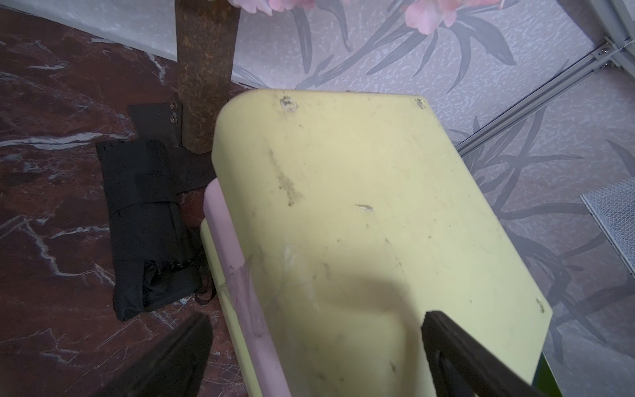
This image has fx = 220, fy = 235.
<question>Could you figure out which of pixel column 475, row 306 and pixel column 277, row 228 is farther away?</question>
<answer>Pixel column 475, row 306</answer>
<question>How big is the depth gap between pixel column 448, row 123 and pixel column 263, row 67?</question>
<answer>About 22.3 centimetres</answer>
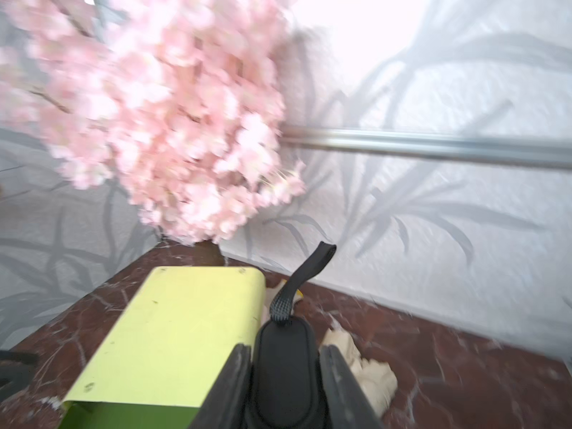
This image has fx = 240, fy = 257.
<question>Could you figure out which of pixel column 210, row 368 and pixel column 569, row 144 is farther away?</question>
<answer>Pixel column 569, row 144</answer>
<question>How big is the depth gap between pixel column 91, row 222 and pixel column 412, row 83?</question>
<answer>About 29.0 centimetres</answer>
